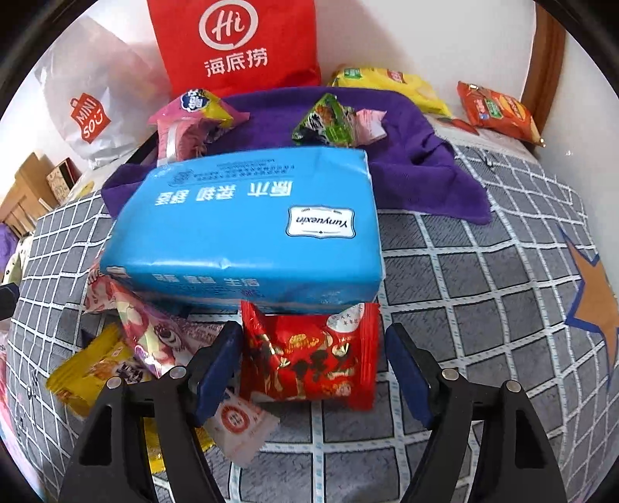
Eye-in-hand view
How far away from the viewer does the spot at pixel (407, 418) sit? 4 inches
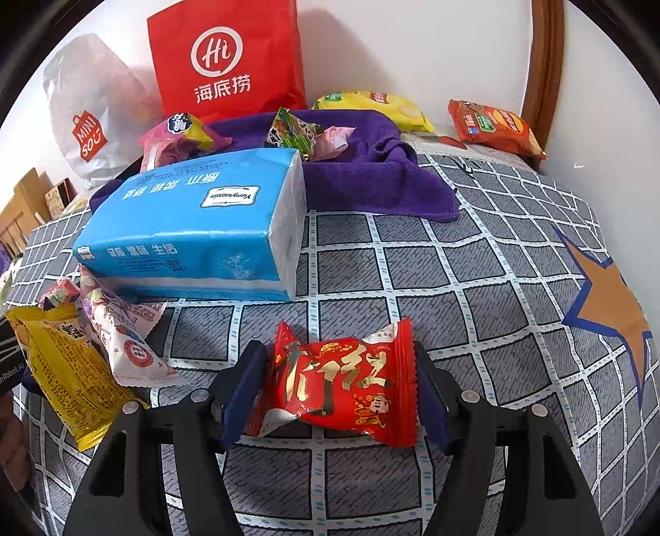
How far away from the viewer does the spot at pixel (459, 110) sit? 13 inches
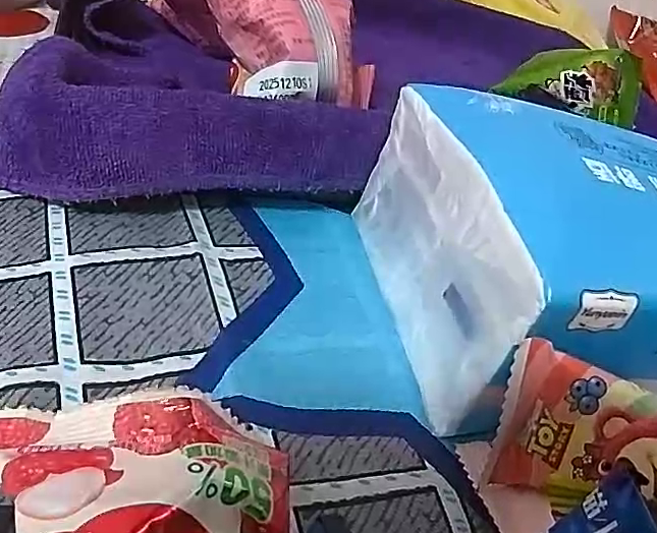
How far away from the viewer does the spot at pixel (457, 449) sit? 6 inches
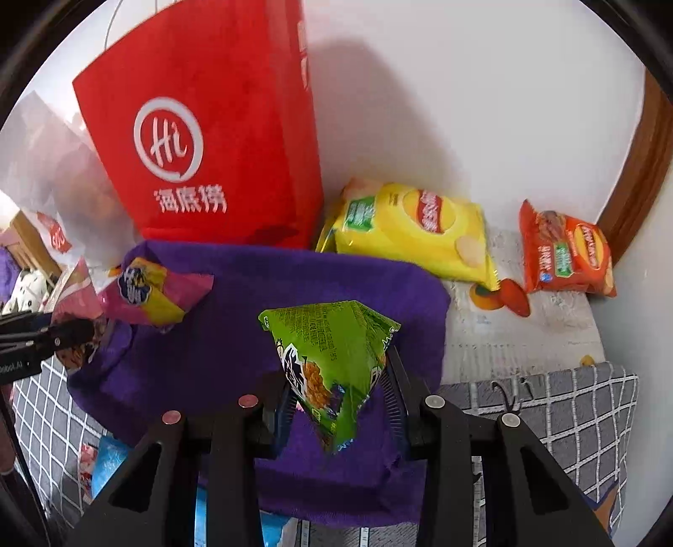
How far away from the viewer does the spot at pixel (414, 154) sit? 10 inches
